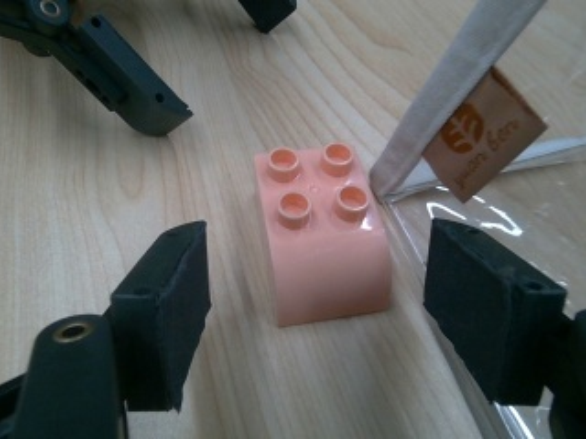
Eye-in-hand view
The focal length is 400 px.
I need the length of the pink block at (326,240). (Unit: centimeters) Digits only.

5.0

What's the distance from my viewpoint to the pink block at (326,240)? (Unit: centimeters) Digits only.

10.3

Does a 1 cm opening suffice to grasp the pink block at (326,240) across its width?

No.

